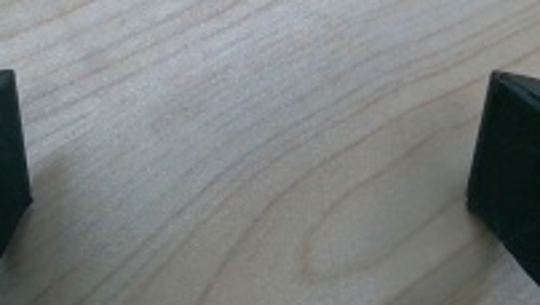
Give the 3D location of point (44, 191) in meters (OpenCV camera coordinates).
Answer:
(-0.039, 0.007, 0.097)

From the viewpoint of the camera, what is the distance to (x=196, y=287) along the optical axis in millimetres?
94

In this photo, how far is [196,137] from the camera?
0.104m

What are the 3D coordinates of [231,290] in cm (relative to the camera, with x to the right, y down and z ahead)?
(-0.7, 2.2, 9.5)

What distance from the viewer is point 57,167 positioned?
99mm

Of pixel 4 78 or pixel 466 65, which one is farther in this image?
pixel 466 65

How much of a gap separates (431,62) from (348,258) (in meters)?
0.043

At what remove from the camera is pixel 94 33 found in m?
0.109

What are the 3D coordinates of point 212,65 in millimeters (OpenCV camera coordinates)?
(-11, -17, 109)

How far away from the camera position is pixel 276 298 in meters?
0.095

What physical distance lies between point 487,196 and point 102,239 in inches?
2.50

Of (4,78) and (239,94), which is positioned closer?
(4,78)

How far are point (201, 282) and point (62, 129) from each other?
3.7 centimetres

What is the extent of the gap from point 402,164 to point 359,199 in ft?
0.035

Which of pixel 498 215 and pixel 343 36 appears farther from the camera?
pixel 343 36

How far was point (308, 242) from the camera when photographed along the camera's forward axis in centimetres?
9.9

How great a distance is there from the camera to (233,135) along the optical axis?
0.105 meters

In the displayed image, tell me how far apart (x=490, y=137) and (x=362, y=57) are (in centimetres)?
3.3

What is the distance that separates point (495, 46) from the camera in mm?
118

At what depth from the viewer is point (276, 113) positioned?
107 mm

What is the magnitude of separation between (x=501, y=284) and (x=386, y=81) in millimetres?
41
